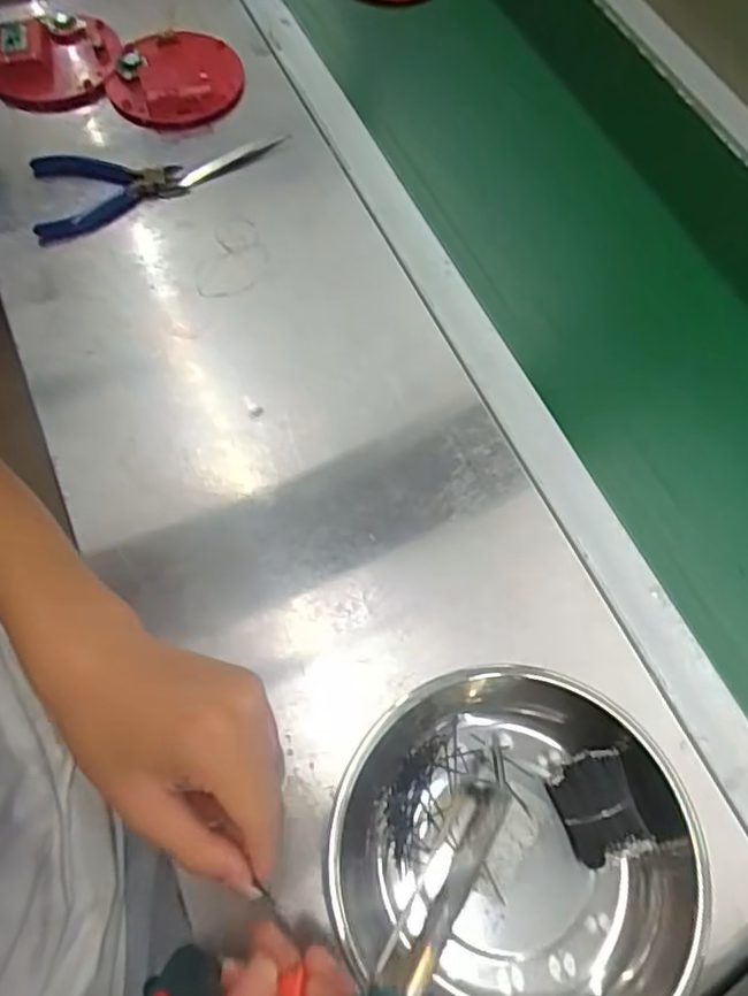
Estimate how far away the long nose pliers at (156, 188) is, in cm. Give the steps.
Opposite edges: (31, 160), (285, 139)
Actual size parallel to the image plane ≈ 21.8 cm
Apparent size = √((285 - 31)² + (160 - 139)²) = 255 px
Focal length ≈ 700 px
Distance = focal length · actual size / apparent size = 700 · 21.8 / 255 = 59.8 cm
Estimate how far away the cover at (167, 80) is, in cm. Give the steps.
Opposite edges: (106, 83), (245, 83)
Actual size parallel to the image plane ≈ 12.9 cm
Apparent size = 245 - 106 = 139 px
Distance = focal length · actual size / apparent size = 700 · 12.9 / 139 = 65.0 cm
